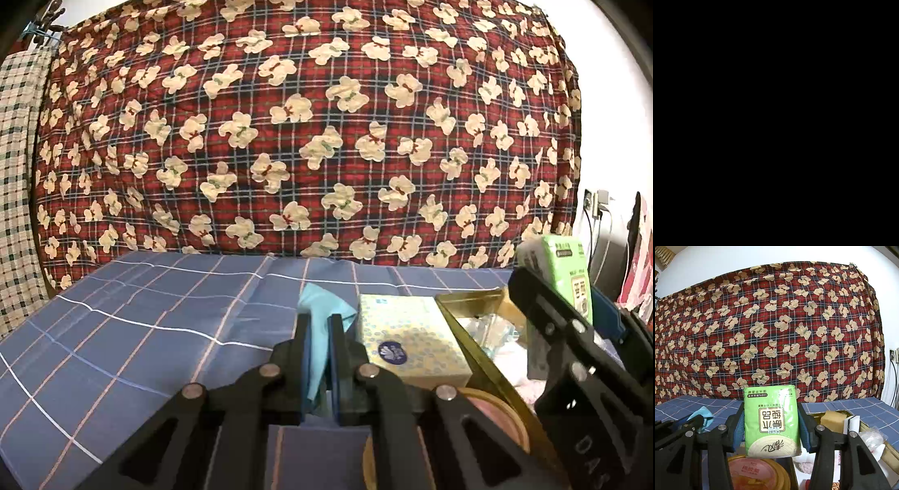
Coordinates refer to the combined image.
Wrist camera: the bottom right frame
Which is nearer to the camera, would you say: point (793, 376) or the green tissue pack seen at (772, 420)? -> The green tissue pack seen at (772, 420).
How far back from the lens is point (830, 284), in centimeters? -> Approximately 44.5 cm.
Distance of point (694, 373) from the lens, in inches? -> It's 20.0 in away.
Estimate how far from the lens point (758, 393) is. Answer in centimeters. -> About 10.1 cm from the camera.
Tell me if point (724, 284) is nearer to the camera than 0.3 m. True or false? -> False.
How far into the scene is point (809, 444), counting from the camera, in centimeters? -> About 6.1 cm from the camera.
